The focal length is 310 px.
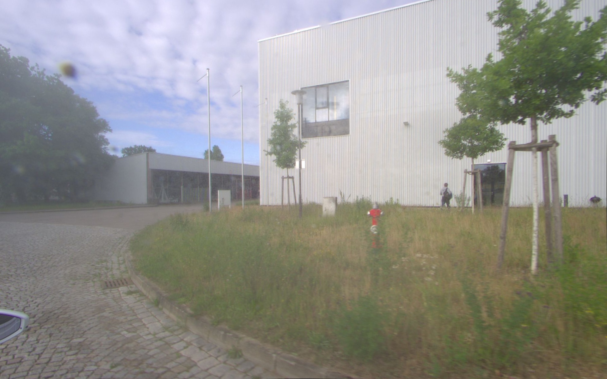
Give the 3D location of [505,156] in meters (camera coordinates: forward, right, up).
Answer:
(20.46, 13.27, 2.47)

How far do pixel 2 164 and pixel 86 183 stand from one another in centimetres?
937

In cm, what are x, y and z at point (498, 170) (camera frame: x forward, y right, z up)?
(2374, 1484, 185)

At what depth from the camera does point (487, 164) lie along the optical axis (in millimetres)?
20860

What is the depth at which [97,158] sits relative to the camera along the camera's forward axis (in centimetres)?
3385

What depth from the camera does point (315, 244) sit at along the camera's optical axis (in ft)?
27.0

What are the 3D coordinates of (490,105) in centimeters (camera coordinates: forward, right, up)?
(474, 285, 132)

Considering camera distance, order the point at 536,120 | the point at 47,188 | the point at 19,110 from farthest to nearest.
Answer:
the point at 47,188 > the point at 19,110 > the point at 536,120

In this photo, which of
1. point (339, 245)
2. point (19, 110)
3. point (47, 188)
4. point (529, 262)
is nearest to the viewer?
point (529, 262)

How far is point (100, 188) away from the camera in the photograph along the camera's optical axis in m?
37.6

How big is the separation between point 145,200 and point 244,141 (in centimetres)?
1957

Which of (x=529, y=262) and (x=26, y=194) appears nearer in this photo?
(x=529, y=262)

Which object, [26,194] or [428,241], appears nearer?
[428,241]

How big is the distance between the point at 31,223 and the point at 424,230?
17942 millimetres

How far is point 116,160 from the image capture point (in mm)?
36322

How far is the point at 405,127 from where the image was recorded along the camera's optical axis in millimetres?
22991

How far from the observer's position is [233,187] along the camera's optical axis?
4814cm

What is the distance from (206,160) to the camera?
42.2 meters

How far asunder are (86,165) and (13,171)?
19.8 ft

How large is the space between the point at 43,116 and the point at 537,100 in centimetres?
3457

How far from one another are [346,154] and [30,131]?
3008 centimetres

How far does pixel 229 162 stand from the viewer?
4666cm
